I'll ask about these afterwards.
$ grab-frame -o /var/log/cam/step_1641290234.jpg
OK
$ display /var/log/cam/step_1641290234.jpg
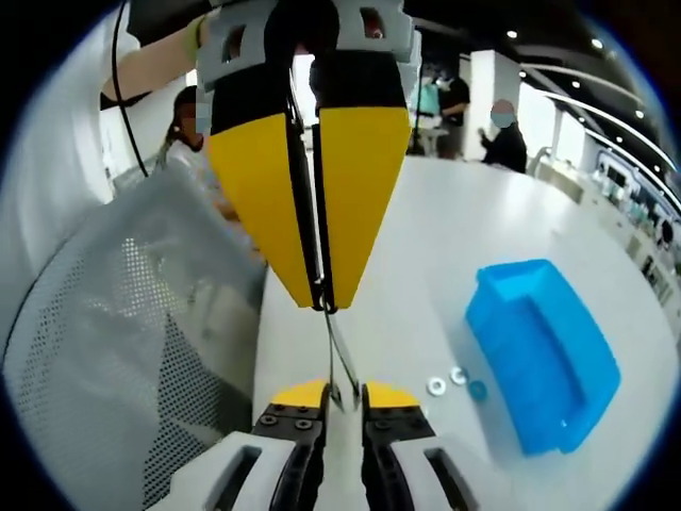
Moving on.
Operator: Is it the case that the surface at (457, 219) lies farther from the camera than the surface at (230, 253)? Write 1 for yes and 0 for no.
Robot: 1
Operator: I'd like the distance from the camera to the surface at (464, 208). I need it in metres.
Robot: 0.374 metres
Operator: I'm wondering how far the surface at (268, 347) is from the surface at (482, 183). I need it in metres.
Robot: 0.631 metres
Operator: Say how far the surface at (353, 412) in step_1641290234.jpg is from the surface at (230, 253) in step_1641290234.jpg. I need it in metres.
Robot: 0.189 metres
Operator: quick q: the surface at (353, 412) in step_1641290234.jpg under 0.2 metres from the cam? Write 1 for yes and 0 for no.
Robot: 1
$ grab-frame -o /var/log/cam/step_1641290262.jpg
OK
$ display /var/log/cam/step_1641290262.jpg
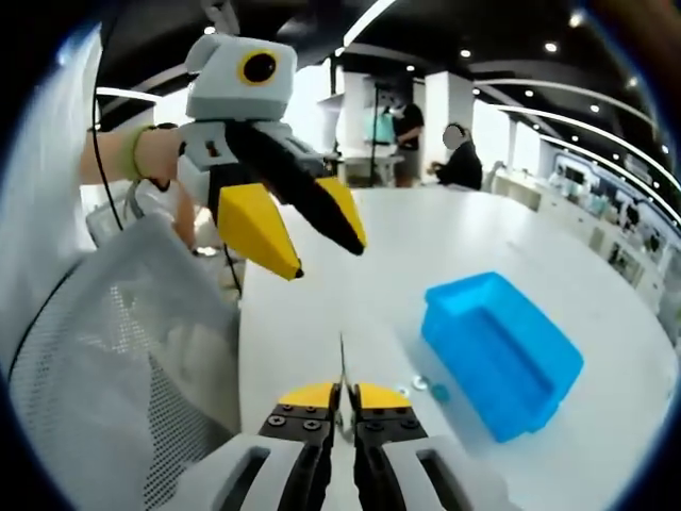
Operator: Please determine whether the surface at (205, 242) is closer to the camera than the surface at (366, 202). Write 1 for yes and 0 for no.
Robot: 0
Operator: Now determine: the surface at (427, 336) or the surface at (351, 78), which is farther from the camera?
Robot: the surface at (351, 78)
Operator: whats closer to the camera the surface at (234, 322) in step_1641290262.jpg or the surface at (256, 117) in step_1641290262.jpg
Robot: the surface at (256, 117) in step_1641290262.jpg
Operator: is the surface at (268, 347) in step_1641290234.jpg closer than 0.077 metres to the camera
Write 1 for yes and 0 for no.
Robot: 0
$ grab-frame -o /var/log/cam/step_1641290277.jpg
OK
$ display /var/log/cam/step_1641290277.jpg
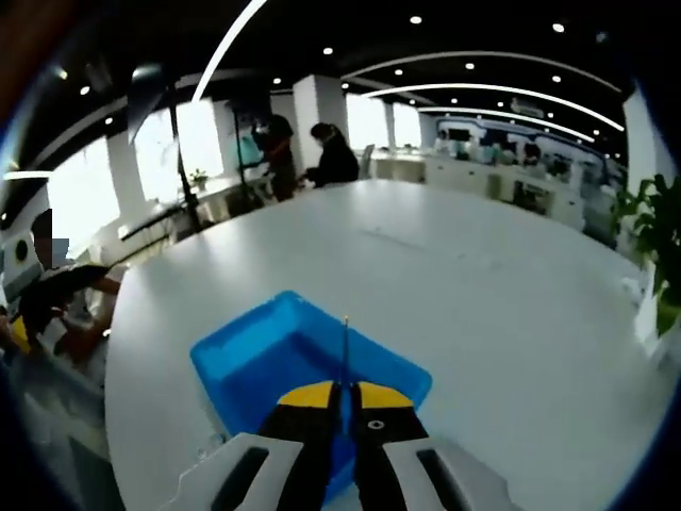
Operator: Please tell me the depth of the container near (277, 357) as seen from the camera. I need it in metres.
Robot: 0.216 metres
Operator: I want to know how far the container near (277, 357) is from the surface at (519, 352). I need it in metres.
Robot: 0.269 metres
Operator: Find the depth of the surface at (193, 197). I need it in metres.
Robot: 0.719 metres
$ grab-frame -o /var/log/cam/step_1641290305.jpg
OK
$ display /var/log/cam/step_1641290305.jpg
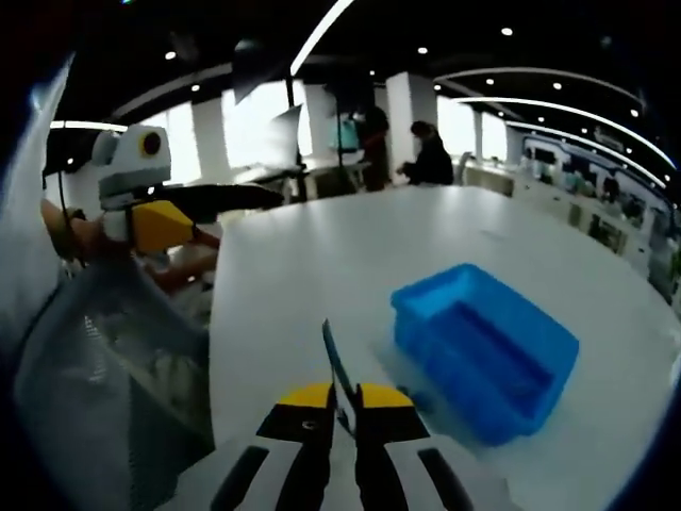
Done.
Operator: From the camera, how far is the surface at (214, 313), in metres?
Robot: 0.268 metres
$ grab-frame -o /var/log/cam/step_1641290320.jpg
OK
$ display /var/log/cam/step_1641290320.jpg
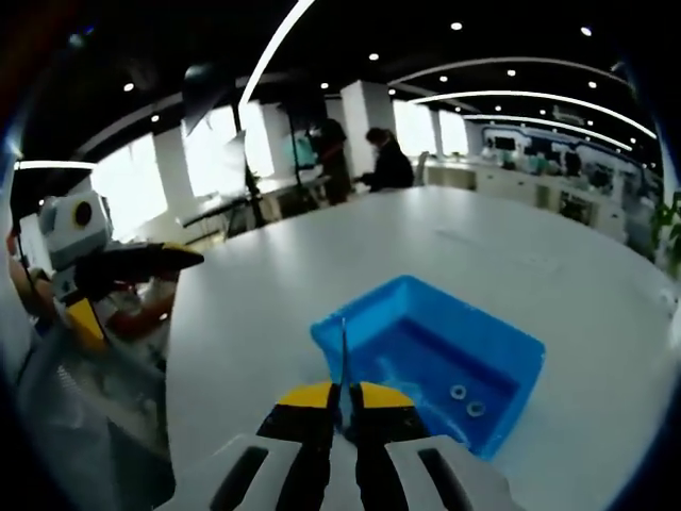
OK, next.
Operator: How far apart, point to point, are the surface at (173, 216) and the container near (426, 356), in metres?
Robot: 4.646 metres
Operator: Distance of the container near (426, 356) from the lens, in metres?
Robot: 0.201 metres
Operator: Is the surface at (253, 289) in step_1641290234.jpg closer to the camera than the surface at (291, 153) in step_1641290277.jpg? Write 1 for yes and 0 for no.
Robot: 1
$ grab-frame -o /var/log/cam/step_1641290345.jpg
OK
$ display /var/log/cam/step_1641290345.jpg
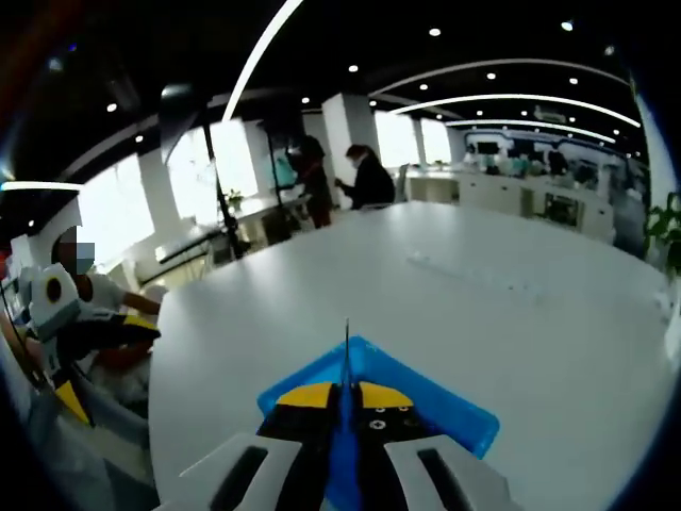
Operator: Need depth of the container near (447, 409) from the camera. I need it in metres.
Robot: 0.147 metres
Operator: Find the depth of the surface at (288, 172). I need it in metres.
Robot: 1.705 metres
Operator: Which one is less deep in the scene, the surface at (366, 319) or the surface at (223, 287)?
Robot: the surface at (366, 319)
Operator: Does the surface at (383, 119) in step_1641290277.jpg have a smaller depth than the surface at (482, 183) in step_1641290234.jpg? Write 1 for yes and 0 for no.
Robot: 0
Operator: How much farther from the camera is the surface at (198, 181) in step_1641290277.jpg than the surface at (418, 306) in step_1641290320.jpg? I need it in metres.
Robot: 2.124 metres
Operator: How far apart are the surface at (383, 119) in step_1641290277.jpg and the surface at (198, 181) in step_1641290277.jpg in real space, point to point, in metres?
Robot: 4.785 metres
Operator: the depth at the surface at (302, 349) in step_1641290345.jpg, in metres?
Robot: 0.296 metres
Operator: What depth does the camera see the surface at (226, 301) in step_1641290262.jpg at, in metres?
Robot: 0.249 metres
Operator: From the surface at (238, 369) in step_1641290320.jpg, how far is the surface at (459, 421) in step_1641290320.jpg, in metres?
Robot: 0.224 metres
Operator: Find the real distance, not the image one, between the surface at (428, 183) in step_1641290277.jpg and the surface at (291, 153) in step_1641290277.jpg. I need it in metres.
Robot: 1.692 metres
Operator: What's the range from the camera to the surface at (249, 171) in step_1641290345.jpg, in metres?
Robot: 3.791 metres
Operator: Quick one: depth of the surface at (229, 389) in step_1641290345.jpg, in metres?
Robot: 0.239 metres
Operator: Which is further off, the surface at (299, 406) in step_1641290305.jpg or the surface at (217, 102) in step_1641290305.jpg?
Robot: the surface at (217, 102) in step_1641290305.jpg
